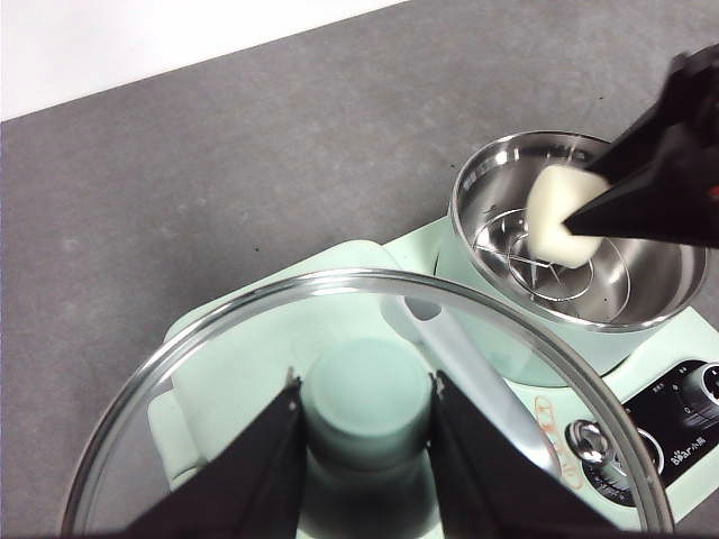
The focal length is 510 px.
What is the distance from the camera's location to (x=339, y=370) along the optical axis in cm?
10.7

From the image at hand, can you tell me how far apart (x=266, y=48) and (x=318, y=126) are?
0.16 metres

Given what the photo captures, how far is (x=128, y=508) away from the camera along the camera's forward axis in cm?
29.8

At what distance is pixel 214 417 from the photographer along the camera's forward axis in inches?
11.46

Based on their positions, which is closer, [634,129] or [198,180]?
[634,129]

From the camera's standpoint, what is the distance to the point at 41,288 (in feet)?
1.42

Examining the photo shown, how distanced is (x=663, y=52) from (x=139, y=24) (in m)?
0.65

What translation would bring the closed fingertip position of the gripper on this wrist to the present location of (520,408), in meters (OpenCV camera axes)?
(0.078, 0.041, 0.140)

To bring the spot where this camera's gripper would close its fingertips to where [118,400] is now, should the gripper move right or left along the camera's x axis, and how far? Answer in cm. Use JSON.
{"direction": "left", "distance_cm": 7.5}

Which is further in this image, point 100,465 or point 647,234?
point 647,234

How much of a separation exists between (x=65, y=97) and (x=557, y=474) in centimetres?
60.1

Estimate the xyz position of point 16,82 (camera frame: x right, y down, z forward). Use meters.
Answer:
(-0.358, -0.191, 0.520)

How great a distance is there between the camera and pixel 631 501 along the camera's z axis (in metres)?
0.30

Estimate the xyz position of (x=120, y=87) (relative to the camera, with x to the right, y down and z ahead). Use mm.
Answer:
(-281, -208, 583)

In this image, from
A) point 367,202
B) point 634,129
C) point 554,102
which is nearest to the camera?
point 634,129

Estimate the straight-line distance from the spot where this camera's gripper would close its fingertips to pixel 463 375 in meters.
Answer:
0.16

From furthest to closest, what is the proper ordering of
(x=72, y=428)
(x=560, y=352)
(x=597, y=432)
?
1. (x=72, y=428)
2. (x=597, y=432)
3. (x=560, y=352)

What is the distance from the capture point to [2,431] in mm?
364

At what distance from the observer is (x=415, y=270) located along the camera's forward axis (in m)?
0.40

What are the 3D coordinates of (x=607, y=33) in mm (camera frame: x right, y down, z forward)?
(324, -322, 695)

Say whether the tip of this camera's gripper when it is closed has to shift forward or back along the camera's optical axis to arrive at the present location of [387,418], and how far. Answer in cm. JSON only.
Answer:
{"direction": "back", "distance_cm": 2.6}

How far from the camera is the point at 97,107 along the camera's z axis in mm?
561

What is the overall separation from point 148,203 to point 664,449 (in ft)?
1.52

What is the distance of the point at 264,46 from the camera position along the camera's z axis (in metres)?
0.64

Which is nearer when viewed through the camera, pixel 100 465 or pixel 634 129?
pixel 100 465

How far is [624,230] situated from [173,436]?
0.888ft

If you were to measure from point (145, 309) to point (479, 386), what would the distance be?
0.29 metres
